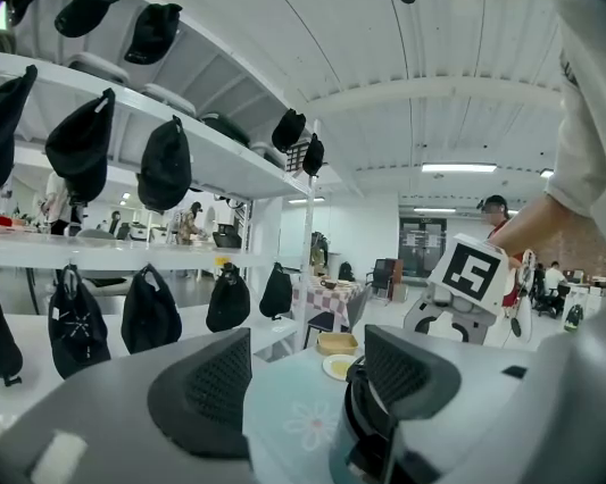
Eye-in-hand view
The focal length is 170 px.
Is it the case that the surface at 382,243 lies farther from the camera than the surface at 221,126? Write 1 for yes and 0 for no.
1
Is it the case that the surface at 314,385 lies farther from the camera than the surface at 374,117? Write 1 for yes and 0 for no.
0
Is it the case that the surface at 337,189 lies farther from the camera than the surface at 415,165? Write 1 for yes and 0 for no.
1
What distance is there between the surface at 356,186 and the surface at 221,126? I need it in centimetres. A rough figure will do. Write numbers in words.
Three hundred seventy-six centimetres.
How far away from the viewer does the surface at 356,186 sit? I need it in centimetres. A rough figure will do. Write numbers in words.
Three hundred ninety-five centimetres.
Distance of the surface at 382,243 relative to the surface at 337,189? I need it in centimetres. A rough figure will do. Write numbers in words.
One hundred ninety centimetres.
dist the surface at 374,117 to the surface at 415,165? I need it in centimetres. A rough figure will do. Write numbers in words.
One hundred sixty centimetres.
